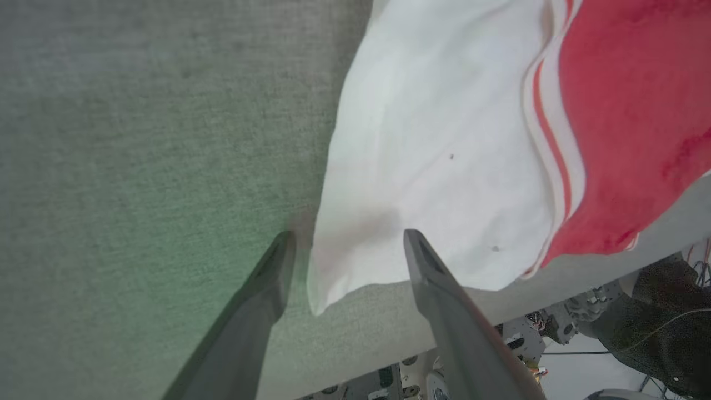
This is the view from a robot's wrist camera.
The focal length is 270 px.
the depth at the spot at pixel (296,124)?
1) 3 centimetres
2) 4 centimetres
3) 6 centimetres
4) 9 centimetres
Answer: 4
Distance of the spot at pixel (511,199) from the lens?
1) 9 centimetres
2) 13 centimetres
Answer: 2
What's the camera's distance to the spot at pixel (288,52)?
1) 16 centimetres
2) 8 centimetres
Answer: 2
